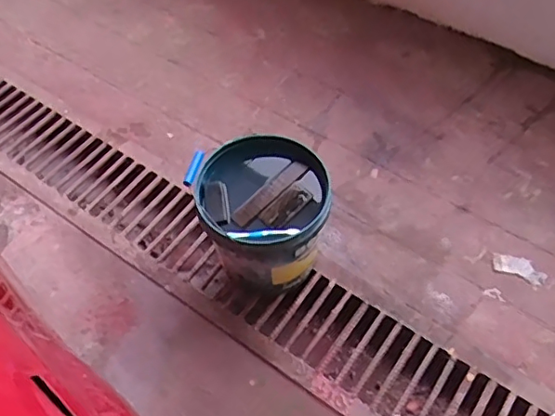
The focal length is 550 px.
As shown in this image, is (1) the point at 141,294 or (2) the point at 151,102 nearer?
(1) the point at 141,294

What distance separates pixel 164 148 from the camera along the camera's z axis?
72.71 inches

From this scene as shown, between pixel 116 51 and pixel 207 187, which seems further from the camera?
pixel 116 51

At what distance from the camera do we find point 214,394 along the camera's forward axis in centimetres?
133.5

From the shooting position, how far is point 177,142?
1.855 meters

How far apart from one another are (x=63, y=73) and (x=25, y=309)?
1.482 metres

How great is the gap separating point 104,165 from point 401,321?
110.0cm

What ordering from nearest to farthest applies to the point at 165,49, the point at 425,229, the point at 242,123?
the point at 425,229
the point at 242,123
the point at 165,49

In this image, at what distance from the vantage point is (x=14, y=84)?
2.080 metres

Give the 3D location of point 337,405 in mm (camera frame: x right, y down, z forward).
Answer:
(142, 466, 1307)

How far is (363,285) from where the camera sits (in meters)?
1.488

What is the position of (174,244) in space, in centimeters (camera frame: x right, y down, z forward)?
(-31.0, 11.0, 165.0)

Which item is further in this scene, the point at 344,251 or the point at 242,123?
the point at 242,123

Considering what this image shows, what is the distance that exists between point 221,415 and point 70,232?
0.730 metres

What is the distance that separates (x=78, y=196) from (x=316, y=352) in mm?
967

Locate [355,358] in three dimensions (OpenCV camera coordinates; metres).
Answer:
(0.209, 0.406, 1.489)

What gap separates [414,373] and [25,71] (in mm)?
1797

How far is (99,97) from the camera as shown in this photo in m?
2.029

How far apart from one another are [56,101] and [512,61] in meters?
1.717

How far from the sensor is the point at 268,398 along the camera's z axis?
4.339 feet

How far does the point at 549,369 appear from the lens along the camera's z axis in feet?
4.458

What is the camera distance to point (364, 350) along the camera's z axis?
1.487m

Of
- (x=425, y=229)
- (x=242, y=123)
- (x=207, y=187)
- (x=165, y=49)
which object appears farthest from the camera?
(x=165, y=49)
